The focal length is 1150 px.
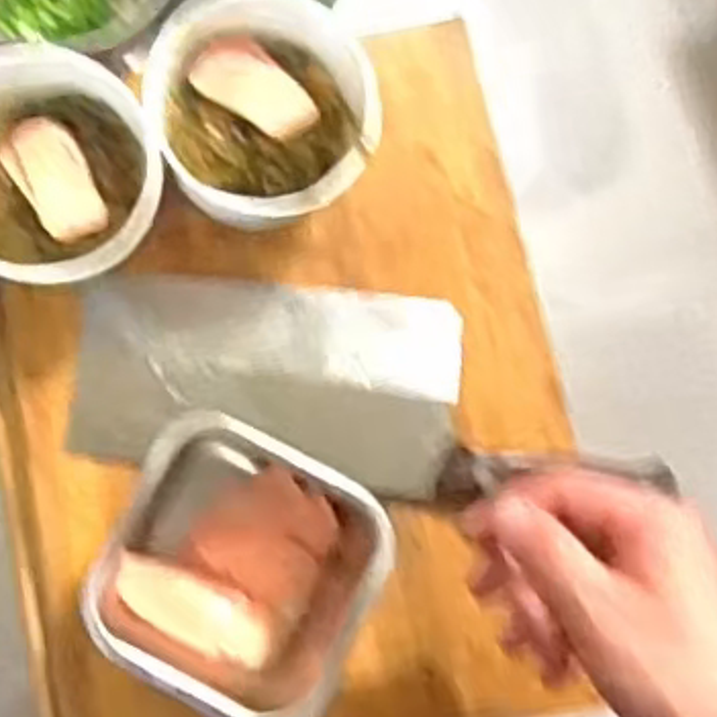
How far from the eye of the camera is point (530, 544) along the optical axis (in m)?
0.491

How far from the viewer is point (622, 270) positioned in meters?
1.692

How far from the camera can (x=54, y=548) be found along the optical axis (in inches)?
24.61

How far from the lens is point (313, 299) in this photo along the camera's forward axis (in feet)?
2.138

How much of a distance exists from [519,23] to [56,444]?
1243 millimetres

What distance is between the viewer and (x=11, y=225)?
60.7 cm

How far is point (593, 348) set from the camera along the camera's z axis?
1729 millimetres

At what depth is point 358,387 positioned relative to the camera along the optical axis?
2.117ft

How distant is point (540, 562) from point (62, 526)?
0.893 ft

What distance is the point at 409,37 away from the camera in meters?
0.677

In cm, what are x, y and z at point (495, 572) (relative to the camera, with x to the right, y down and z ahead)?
(5.7, 9.2, 53.2)

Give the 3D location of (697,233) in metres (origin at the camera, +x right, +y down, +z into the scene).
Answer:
(0.450, -0.173, 1.627)

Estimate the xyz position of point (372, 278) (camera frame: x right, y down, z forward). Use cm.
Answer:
(0.7, -4.6, 66.3)

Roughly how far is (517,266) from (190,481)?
22.3 cm

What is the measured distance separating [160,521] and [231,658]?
3.11 inches

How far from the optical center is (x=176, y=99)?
0.625 metres
